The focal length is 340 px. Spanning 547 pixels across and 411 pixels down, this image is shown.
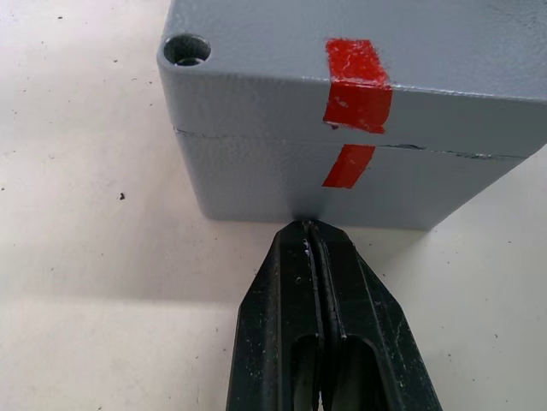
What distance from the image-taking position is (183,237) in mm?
96

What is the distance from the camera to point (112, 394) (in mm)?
77

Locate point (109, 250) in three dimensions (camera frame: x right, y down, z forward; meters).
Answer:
(-0.045, 0.013, 0.093)

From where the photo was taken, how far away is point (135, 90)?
11.9cm

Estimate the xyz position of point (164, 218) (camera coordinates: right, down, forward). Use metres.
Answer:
(-0.032, 0.005, 0.098)

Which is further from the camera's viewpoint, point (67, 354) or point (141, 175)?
point (141, 175)

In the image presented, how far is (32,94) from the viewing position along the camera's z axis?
0.375ft

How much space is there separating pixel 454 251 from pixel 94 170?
11.3 cm

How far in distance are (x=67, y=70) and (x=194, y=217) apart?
75 mm

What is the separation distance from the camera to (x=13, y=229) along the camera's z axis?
3.67 inches

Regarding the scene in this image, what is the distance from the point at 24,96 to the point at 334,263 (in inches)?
4.61

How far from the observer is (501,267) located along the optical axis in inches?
3.93

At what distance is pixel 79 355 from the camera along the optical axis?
3.17 inches

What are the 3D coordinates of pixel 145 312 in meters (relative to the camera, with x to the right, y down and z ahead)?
(-0.033, 0.028, 0.086)

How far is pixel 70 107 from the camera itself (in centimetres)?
11.3

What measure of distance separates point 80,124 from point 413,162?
4.06 inches

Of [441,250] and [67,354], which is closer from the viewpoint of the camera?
[67,354]

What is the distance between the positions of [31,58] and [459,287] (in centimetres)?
16.3

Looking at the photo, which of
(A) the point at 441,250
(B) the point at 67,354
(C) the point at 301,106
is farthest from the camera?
(A) the point at 441,250

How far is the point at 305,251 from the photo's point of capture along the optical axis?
0.081m

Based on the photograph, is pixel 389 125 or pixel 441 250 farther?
pixel 441 250

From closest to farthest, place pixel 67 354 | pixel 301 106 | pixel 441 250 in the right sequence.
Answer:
1. pixel 301 106
2. pixel 67 354
3. pixel 441 250
